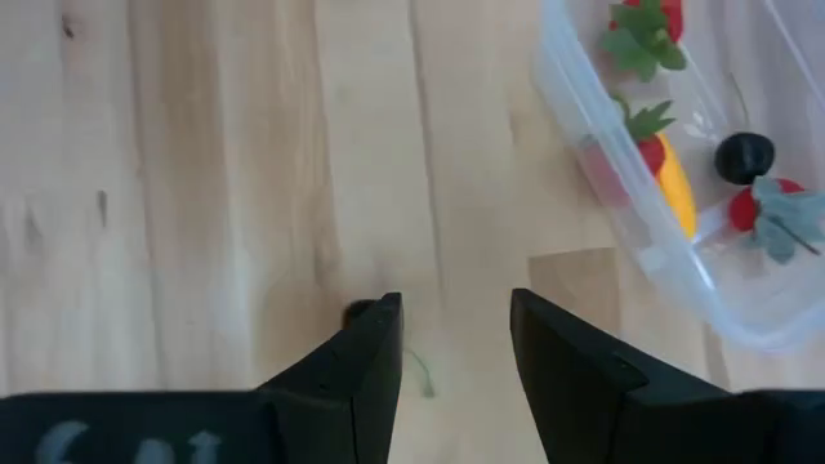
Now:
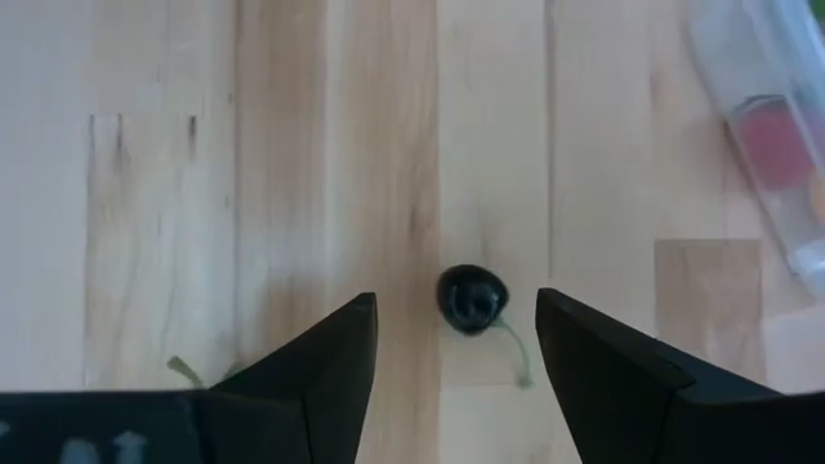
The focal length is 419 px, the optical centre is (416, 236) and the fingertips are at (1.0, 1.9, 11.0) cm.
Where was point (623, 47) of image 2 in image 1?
[484, 97]
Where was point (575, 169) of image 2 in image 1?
[454, 205]
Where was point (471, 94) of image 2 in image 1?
[358, 149]
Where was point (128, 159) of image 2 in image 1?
[39, 237]
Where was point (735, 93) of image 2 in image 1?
[576, 131]
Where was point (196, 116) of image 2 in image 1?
[105, 191]
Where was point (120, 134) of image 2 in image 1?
[30, 216]
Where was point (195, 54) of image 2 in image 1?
[97, 135]
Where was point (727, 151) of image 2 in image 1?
[579, 177]
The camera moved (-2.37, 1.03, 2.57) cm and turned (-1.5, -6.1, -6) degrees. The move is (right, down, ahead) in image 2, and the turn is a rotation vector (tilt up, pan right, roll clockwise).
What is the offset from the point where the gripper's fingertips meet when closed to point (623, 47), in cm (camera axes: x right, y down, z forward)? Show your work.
Same point in image 1: (484, 97)
Lens distortion: small
Without the rotation = (484, 97) rotated by (1.5, 6.1, 6) degrees = (547, 92)
Parallax in x = 547 − 623 = -76 px
Pixels from centre = 547 − 416 = 131 px
Depth = (focal length × move right − pixels from centre × move ahead) / parallax = (419 × (-2.37) − 131 × 2.57) / (-76) = (-993.03 − 336.67) / (-76) = -1329.7 / (-76) = 17.5 cm
Right of the camera = (x − centre x) × depth / focal length = (623 − 416) × 17.5 / 419 = 8.6 cm
Down from the camera = (y − centre y) × depth / focal length = (47 − 236) × 17.5 / 419 = -7.9 cm
From the fingertips = (right, down, depth) − fingertips = (8.6, -7.9, 17.5) − (1.0, 1.9, 11.0) = (7.6, -9.8, 6.5) cm
Would closing now pinch that exact spot? no
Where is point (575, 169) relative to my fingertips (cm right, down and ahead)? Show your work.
Same point in image 1: (454, 205)
Lens distortion: small
Without the rotation = (454, 205) rotated by (1.5, 6.1, 6) degrees = (503, 200)
Parallax in x = 503 − 575 = -72 px
Pixels from centre = 503 − 416 = 87 px
Depth = (focal length × move right − pixels from centre × move ahead) / parallax = (419 × (-2.37) − 87 × 2.57) / (-72) = (-993.03 − 223.59) / (-72) = -1216.62 / (-72) = 16.9 cm
Right of the camera = (x − centre x) × depth / focal length = (575 − 416) × 16.9 / 419 = 6.4 cm
Down from the camera = (y − centre y) × depth / focal length = (169 − 236) × 16.9 / 419 = -2.7 cm
From the fingertips = (right, down, depth) − fingertips = (6.4, -2.7, 16.9) − (1.0, 1.9, 11.0) = (5.4, -4.6, 5.9) cm
Would closing now pinch that exact spot? no
